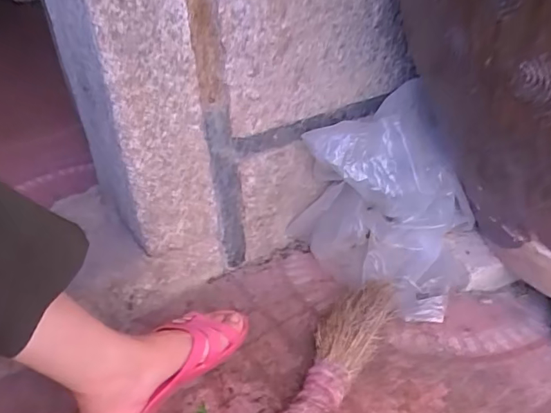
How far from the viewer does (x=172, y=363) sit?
0.52m

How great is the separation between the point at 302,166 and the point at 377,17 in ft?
0.79

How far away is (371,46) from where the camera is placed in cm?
71.8

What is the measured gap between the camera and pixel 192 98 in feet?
1.85

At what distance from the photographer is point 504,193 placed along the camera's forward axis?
1.693 ft

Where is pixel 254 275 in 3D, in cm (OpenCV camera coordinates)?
(-3.1, 10.3, 72.4)

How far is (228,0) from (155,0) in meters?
0.09

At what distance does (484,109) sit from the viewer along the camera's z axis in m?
0.46

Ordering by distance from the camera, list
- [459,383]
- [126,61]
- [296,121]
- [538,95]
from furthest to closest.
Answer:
[296,121], [459,383], [126,61], [538,95]

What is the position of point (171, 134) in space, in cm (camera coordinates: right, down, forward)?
(-12.2, -8.5, 57.0)

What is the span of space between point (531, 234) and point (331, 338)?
247 millimetres

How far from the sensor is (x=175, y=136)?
1.883 feet

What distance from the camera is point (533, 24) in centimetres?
35.9

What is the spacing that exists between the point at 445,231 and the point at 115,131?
453 mm

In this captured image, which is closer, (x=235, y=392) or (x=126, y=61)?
(x=126, y=61)

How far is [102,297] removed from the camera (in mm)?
618

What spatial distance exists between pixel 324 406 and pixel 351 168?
0.31 metres

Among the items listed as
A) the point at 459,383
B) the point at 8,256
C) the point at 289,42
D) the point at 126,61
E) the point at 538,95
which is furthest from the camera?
the point at 289,42

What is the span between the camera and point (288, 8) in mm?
595

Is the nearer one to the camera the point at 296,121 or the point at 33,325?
the point at 33,325

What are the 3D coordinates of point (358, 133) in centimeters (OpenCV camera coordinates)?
(11.3, -9.9, 65.6)

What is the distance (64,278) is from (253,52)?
13.93 inches

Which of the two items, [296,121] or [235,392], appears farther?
[296,121]
